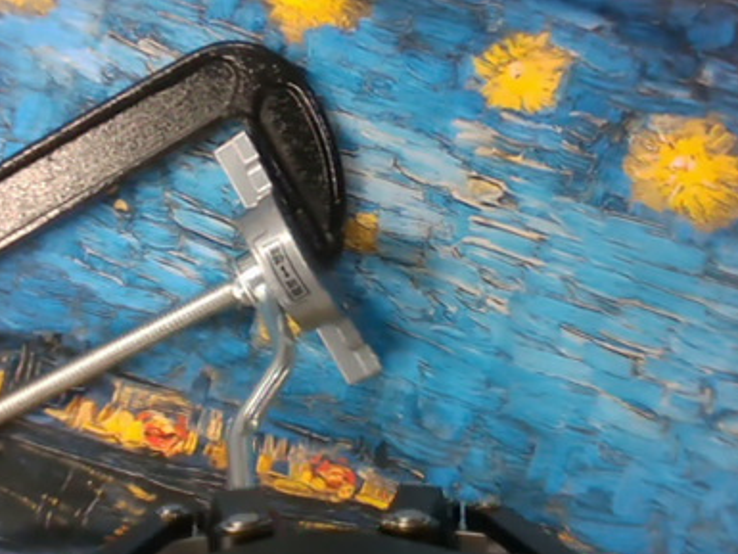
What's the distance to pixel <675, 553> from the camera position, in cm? 49.2
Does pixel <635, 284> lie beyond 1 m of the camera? no
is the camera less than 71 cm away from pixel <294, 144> yes
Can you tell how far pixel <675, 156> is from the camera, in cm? 47.5
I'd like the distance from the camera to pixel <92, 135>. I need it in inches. 18.8
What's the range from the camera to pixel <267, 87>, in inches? 18.5
